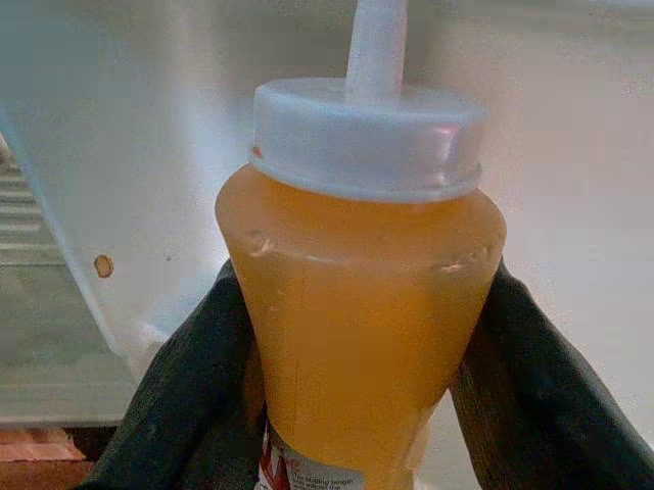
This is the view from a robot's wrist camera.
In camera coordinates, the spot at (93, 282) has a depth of 20.8 cm.
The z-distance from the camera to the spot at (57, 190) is 17.6 cm.
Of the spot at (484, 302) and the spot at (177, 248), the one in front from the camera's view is the spot at (484, 302).
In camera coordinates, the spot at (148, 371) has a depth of 6.1 cm.
